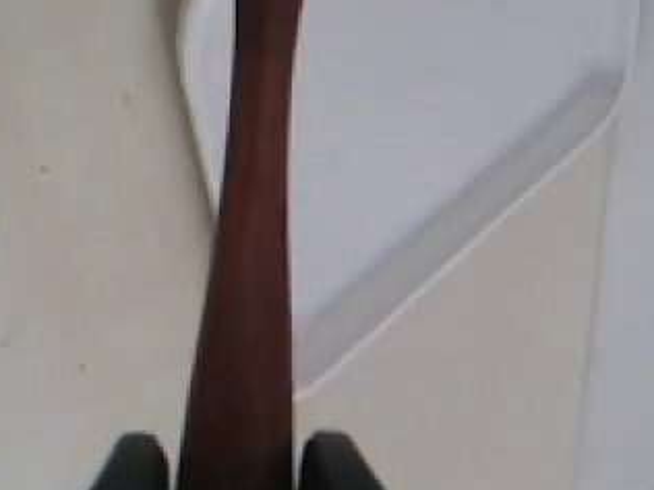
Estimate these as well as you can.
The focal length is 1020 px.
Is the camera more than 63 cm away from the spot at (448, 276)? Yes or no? No.
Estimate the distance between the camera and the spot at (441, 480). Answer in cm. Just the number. 57.8
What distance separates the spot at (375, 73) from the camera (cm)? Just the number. 38.3
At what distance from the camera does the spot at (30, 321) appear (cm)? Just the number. 30.3
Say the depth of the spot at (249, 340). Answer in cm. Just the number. 10.6
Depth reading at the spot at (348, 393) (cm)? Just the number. 46.4
